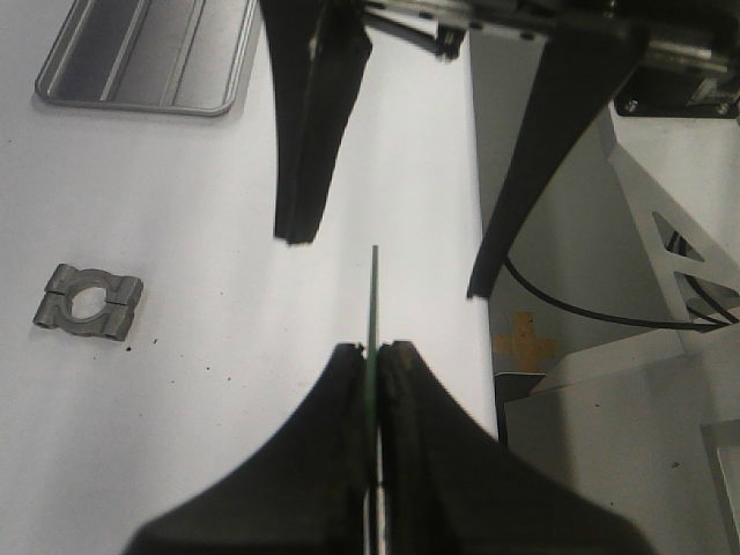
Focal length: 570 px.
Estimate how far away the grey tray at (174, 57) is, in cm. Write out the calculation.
Actual size ≈ 15.2 cm
Opposite edges: (47, 57), (251, 57)
Size in the image = 251 − 47 = 204 px
Distance = focal length × actual size ÷ size in the image = 570 × 15.2 ÷ 204 = 42.5 cm
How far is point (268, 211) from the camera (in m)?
0.388
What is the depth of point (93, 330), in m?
0.328
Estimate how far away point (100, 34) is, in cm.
46.3
